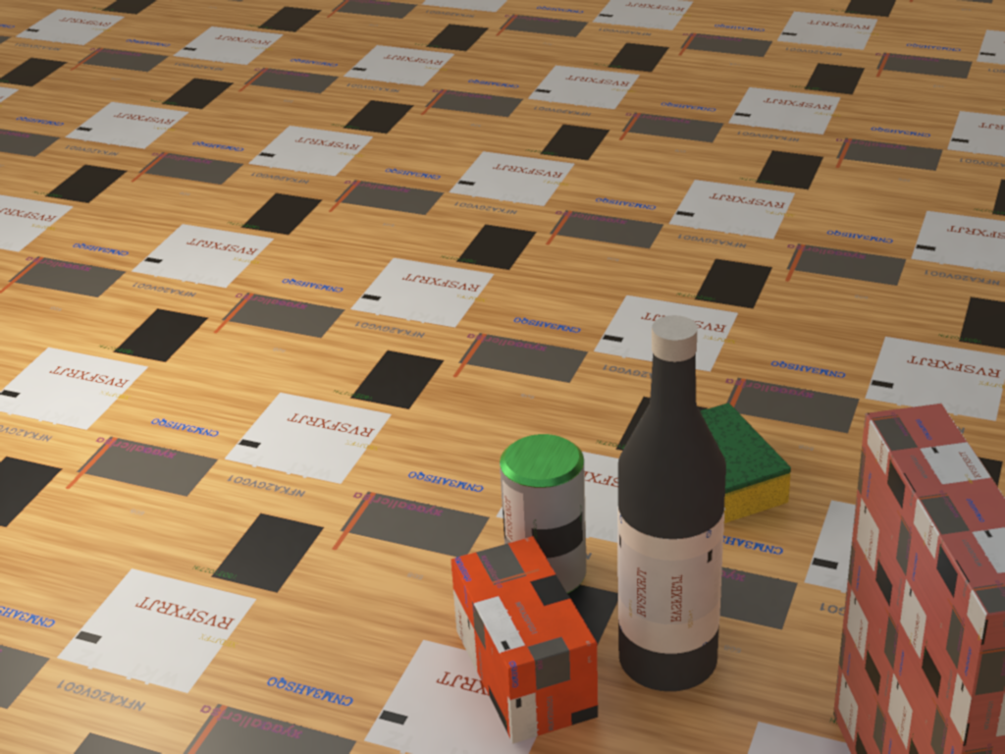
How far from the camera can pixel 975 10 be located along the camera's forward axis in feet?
7.284

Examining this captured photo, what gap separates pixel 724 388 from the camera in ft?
4.901

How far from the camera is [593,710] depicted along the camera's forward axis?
3.778ft

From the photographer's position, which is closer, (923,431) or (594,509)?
(923,431)

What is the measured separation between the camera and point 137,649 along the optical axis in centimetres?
123.9

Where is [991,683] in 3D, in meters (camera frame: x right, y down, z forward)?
(0.272, 0.171, 0.872)

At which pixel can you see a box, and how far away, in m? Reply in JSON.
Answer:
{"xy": [525, 639], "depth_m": 1.120}

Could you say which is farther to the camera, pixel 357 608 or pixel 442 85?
pixel 442 85

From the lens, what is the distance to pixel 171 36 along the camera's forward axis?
227.5 cm

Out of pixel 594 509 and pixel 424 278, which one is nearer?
pixel 594 509

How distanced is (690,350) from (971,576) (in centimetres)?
25.0

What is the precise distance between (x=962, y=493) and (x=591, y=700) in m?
0.345

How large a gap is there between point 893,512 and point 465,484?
19.95 inches

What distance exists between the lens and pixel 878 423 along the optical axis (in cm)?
98.3

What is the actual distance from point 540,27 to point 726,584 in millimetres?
1184

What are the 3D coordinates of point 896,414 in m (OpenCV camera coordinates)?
(0.249, 0.024, 0.990)

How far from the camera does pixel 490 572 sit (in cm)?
118.0

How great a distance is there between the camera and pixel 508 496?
1219mm
